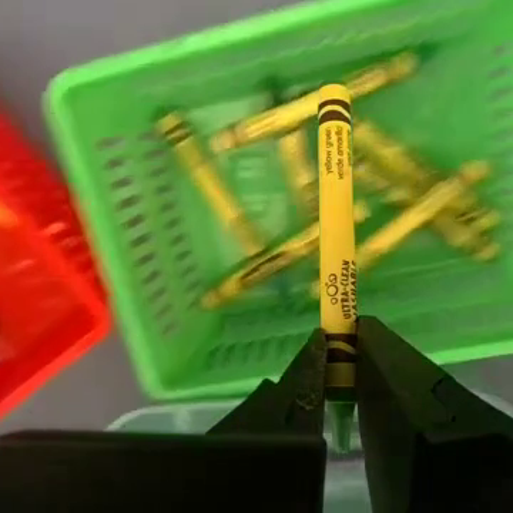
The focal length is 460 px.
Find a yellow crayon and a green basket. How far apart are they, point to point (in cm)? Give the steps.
Yellow crayon: pixel (174, 127), depth ≈ 18.1 cm
Green basket: pixel (499, 101), depth ≈ 16.2 cm
Gap in the image plane ≈ 11.9 cm
Depth gap = 18.1 - 16.2 = 1.9 cm
Total distance = √(gap in the image plane² + depth gap²) = √(11.9² + 1.9²) = 12.1 cm
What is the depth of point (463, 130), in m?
0.18
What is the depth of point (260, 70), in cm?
15.8
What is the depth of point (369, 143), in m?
0.17
